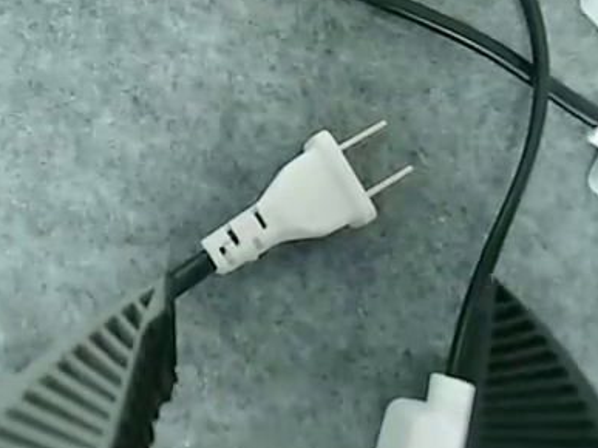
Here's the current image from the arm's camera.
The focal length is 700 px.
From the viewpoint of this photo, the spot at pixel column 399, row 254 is 7 inches away.
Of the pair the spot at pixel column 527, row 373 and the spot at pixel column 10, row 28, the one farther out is the spot at pixel column 10, row 28.
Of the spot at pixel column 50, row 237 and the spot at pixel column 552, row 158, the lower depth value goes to the spot at pixel column 50, row 237.
